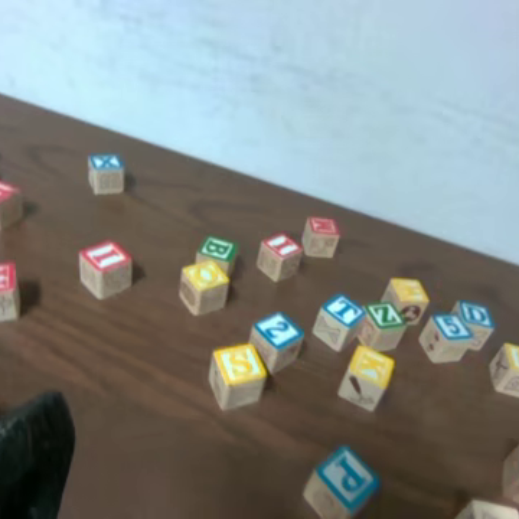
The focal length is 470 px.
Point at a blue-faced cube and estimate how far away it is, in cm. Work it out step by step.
Position in the image: (340, 315)
Opposite edges: (324, 340), (352, 302)
Size in the image = √((352 − 324)² + (340 − 302)²) = 47 px
True size ≈ 4.0 cm
Distance from the camera = focal length × true size ÷ size in the image = 470 × 4.0 ÷ 47 = 40.0 cm
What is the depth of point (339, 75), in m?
0.514
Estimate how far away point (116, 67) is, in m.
0.568
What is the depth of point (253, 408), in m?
0.336
